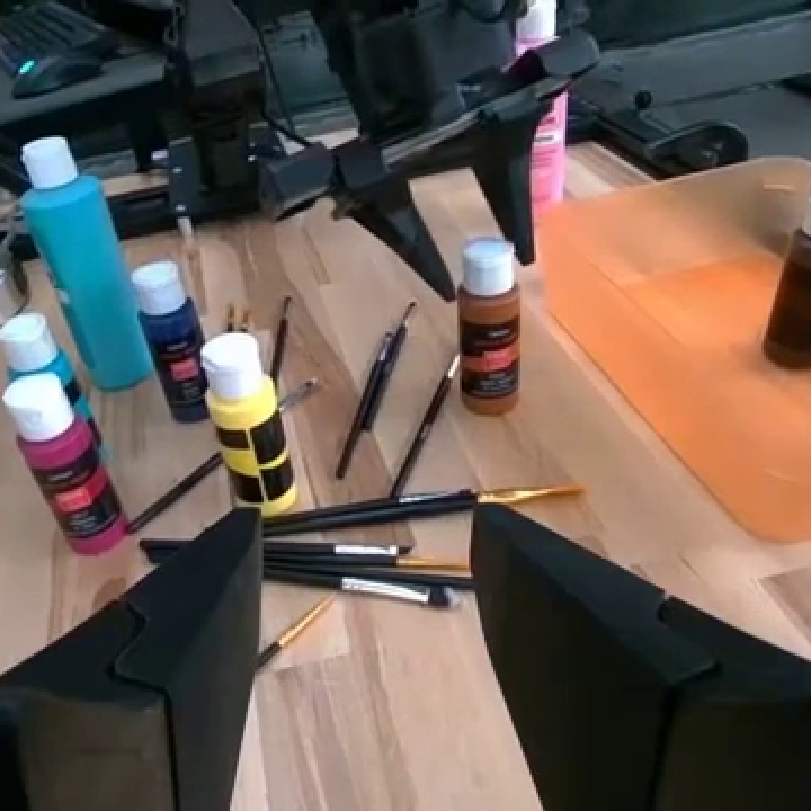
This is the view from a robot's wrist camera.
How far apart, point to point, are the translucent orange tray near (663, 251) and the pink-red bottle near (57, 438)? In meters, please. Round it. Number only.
0.42

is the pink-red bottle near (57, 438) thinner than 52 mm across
Yes.

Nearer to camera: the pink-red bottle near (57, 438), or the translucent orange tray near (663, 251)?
pink-red bottle

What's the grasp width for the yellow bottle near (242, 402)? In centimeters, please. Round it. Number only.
3

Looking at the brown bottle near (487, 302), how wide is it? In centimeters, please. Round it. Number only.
3

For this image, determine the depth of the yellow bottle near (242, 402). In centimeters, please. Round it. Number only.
34

